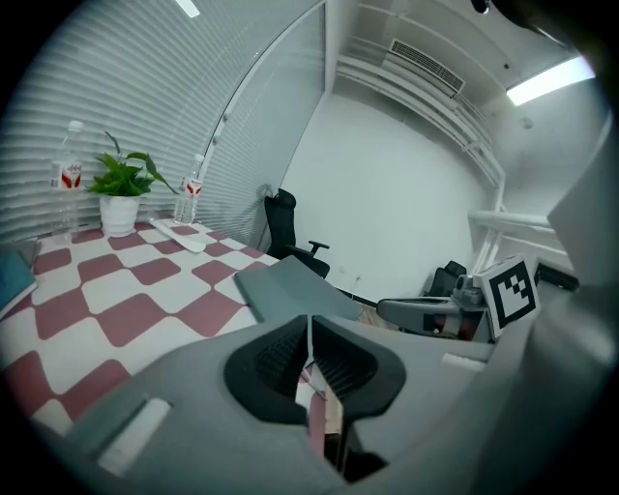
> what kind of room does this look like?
it looks like an office room with blinds over glass, pale walls and a strip light on the ceiling.
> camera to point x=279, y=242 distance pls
1.4 m
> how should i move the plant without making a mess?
grip it by the pot rather than the leaves, and keep it upright so nothing spills.
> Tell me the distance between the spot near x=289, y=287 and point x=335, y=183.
1.7 m
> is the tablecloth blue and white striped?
no, it's a reddish and white check
